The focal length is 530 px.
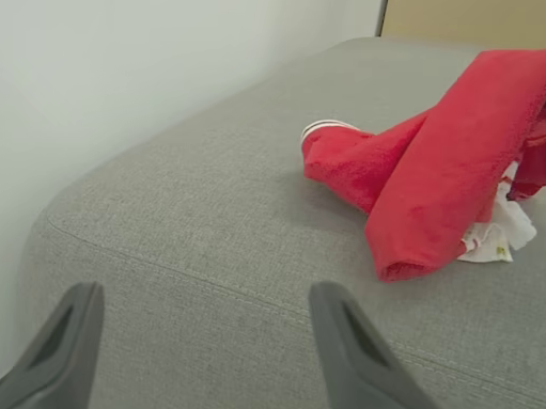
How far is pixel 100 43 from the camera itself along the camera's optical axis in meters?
0.59

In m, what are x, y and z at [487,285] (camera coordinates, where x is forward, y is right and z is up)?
(0.349, 0.138, -0.053)

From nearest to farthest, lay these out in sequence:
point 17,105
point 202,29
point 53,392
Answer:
point 53,392 → point 17,105 → point 202,29

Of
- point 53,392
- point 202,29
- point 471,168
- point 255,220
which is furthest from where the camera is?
point 202,29

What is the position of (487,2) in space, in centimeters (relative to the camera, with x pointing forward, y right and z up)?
(149.7, 58.2, 55.0)

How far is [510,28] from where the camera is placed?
4.927 ft

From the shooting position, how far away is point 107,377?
39.9 cm

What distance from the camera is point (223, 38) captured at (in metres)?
0.85

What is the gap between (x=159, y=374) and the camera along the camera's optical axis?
37.5 cm

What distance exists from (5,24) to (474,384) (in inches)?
19.14

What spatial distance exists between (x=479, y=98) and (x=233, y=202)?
0.19 meters

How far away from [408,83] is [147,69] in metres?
0.36

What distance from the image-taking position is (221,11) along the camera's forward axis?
81.8cm

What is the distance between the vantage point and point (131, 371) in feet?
1.27

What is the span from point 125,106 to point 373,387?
25.45 inches

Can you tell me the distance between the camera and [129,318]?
1.248 ft

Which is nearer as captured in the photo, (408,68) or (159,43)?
(159,43)

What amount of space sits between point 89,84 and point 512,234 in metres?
0.47

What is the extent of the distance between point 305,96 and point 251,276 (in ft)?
1.19

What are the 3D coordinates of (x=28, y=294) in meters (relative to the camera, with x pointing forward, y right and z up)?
(0.426, -0.210, -0.078)

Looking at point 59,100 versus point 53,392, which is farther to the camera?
point 59,100

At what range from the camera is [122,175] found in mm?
457
